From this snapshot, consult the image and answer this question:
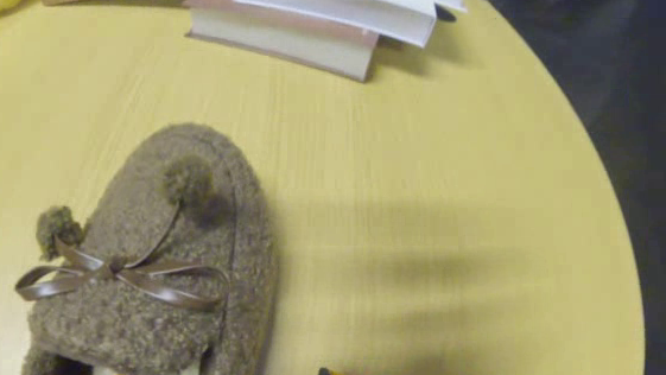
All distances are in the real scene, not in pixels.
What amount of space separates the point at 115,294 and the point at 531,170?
307 mm

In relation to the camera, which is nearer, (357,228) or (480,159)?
(357,228)

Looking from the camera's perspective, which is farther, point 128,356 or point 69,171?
point 69,171

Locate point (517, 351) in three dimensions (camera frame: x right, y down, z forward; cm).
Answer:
(12.2, 10.9, 20.5)

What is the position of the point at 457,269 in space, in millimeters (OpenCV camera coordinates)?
(79, 55, 228)

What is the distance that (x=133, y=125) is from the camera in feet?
0.82

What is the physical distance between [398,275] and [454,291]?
3.8 centimetres

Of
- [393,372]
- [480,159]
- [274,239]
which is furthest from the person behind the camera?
[480,159]

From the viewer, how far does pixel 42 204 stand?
20.1 centimetres

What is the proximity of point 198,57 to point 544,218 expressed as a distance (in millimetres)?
313

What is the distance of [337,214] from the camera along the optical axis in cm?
23.5

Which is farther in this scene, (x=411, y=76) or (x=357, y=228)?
(x=411, y=76)

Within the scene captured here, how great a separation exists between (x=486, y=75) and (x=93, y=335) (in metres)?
0.41

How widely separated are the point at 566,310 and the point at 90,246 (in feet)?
0.96

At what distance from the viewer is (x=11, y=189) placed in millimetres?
202

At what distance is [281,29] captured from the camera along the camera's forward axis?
11.84 inches

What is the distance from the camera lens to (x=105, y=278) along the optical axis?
0.401 ft

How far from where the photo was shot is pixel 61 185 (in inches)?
8.37

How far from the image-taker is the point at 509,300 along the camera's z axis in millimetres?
223

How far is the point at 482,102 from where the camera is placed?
333 mm

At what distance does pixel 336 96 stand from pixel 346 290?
0.551 feet

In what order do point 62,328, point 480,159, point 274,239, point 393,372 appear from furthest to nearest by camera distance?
point 480,159 → point 274,239 → point 393,372 → point 62,328

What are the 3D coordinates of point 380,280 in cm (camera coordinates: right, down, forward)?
(2.9, 5.9, 21.6)
